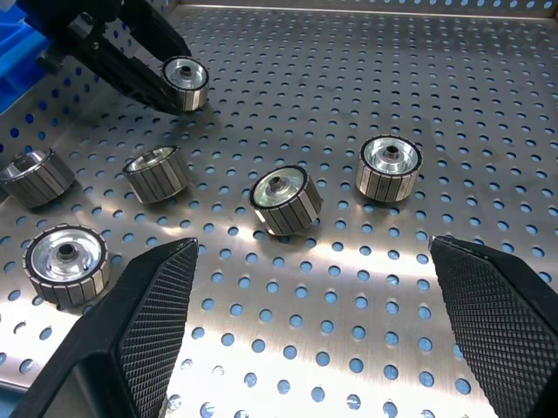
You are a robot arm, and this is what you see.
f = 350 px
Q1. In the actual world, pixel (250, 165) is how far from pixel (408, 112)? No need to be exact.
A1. That's roughly 14 centimetres.

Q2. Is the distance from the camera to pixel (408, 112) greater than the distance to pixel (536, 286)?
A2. Yep

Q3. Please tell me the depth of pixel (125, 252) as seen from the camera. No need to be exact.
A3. Roughly 22 centimetres.

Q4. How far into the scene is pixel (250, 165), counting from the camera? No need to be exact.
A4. 26 centimetres or so.

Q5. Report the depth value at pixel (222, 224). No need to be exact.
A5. Maybe 23 centimetres.

